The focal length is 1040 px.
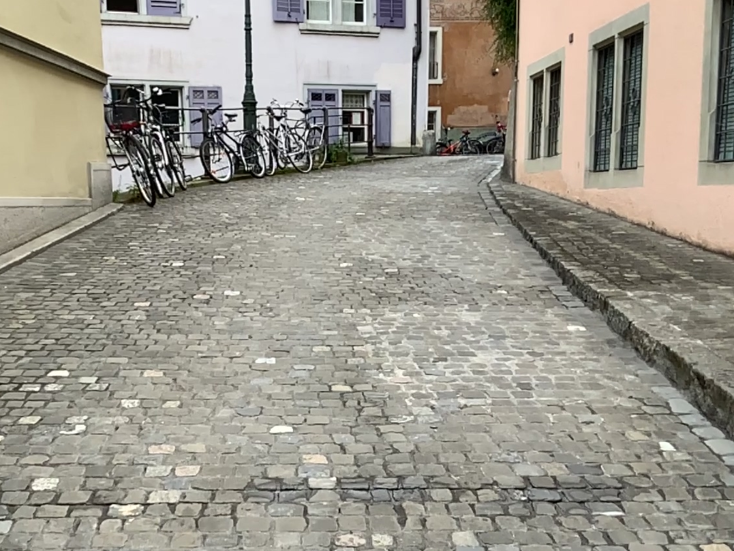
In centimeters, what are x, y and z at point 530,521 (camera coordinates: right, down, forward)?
(49, 74, 314)

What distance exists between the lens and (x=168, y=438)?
12.2 ft

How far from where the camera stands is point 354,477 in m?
3.44

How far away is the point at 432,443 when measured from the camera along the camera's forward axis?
12.4ft

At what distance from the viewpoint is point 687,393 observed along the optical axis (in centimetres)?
434

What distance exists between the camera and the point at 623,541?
3024 mm

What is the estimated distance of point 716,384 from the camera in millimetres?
4124

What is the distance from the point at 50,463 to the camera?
3461 millimetres

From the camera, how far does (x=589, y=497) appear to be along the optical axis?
333cm

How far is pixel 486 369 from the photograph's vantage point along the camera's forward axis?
4.73 m
